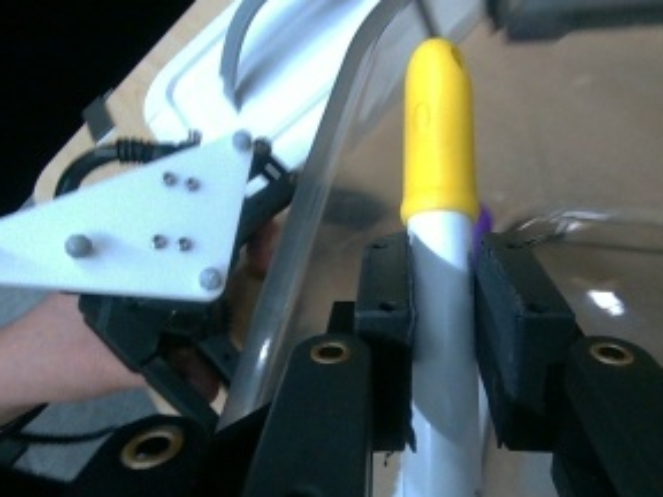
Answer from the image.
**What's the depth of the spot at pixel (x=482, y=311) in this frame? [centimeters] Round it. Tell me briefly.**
About 9 centimeters.

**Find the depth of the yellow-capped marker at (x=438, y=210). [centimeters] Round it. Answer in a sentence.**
The yellow-capped marker at (x=438, y=210) sits about 10 centimeters away.

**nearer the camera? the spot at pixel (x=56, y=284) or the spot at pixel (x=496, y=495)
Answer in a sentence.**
Pretty sure it's the spot at pixel (x=56, y=284).

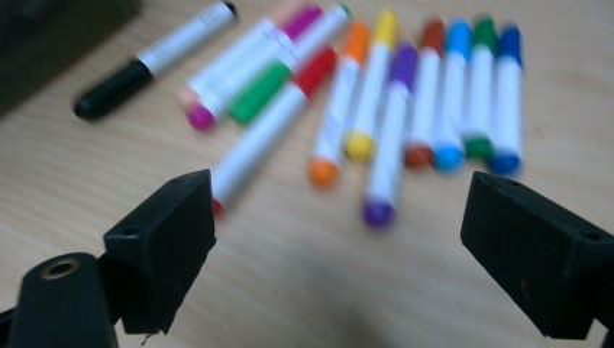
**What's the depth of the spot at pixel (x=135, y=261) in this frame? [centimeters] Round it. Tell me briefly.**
About 6 centimeters.

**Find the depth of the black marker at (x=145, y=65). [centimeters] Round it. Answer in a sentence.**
The black marker at (x=145, y=65) sits about 19 centimeters away.

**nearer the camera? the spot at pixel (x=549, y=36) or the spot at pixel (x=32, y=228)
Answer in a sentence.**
Pretty sure it's the spot at pixel (x=32, y=228).

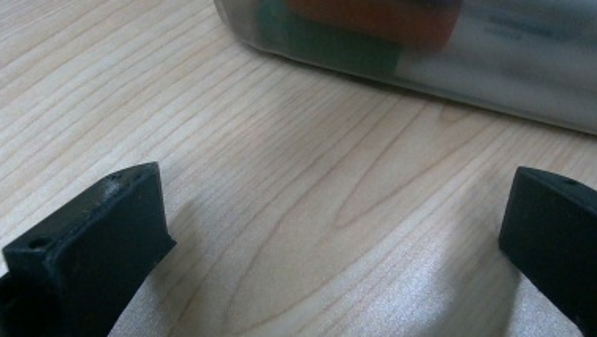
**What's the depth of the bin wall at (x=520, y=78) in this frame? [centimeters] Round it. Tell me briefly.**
About 10 centimeters.

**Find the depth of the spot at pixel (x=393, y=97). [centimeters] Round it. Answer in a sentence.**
The spot at pixel (x=393, y=97) sits about 12 centimeters away.

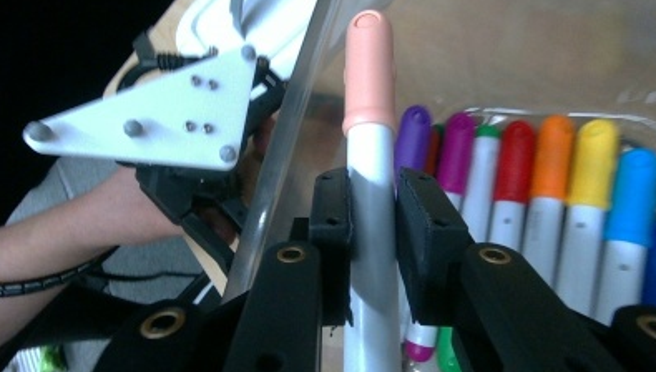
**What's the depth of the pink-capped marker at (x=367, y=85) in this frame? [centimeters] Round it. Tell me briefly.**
About 11 centimeters.

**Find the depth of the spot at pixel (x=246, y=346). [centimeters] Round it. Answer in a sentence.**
The spot at pixel (x=246, y=346) sits about 5 centimeters away.

